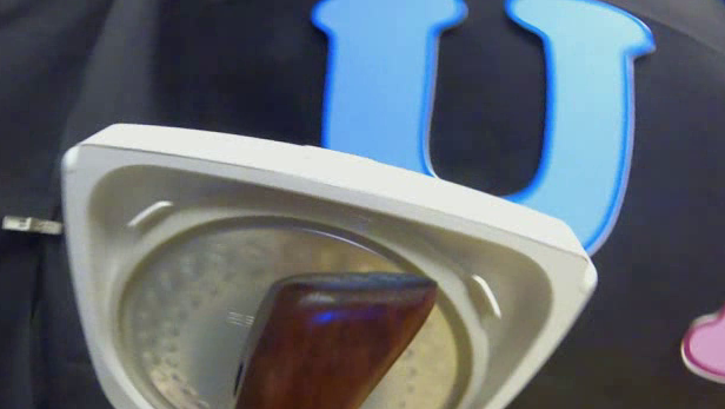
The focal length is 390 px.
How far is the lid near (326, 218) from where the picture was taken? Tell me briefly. Somewhere near 0.135m.
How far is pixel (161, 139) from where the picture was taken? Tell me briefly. Somewhere near 0.137m.
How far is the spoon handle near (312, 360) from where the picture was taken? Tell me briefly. Somewhere near 0.063m.
